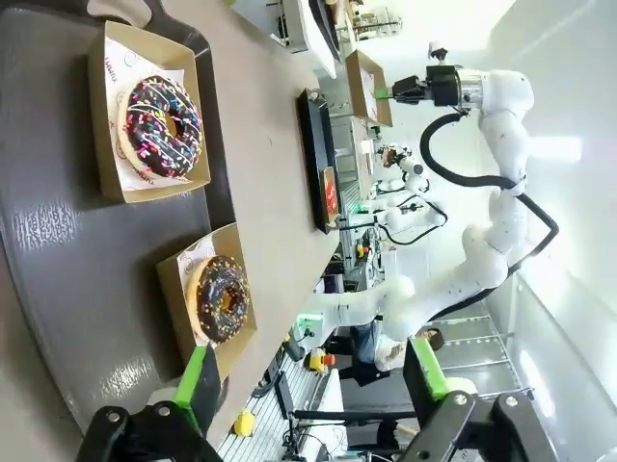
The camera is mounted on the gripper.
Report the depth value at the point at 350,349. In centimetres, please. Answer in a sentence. The range from the camera to the point at 350,349 is 353.2 centimetres.
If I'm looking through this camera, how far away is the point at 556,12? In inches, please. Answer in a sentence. The depth of the point at 556,12 is 73.4 inches.
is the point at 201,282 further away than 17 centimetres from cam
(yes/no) yes
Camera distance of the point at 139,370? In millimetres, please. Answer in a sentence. The camera is separated from the point at 139,370 by 262 millimetres.
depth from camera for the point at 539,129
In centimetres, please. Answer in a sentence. In camera coordinates, the point at 539,129 has a depth of 267.1 centimetres.
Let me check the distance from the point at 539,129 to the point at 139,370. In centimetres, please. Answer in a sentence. distance from the point at 539,129 to the point at 139,370 is roughly 351.8 centimetres
